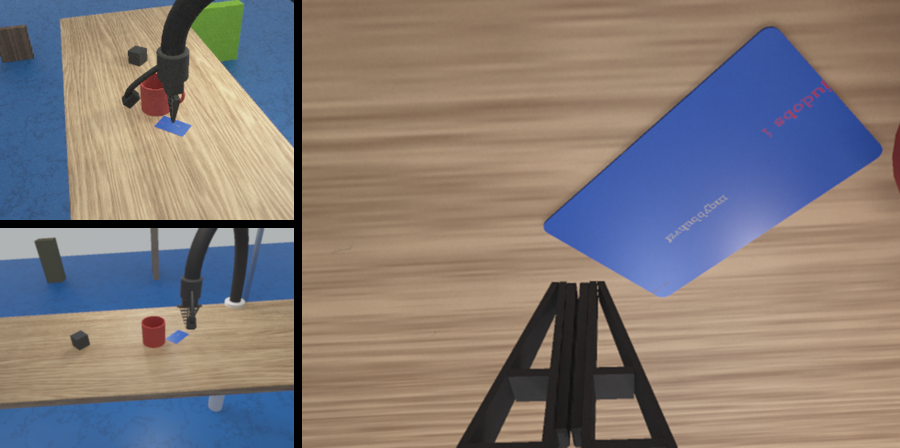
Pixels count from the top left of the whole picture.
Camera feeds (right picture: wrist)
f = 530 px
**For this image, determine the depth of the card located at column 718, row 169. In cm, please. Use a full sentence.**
The card located at column 718, row 169 has a depth from the camera of 14.6 cm.

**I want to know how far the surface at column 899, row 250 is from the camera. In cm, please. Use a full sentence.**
The distance between the lens and the surface at column 899, row 250 is 17.1 cm.

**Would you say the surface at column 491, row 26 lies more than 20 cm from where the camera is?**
no

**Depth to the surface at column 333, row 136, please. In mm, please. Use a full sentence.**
The distance from the camera to the surface at column 333, row 136 is 139 mm.

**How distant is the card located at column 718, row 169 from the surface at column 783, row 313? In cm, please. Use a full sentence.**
In the real scene, the surface at column 783, row 313 and the card located at column 718, row 169 are separated by 7.8 cm, point to point.

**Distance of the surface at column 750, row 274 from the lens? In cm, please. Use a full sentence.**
Measured from the camera, the surface at column 750, row 274 is 17.8 cm away.

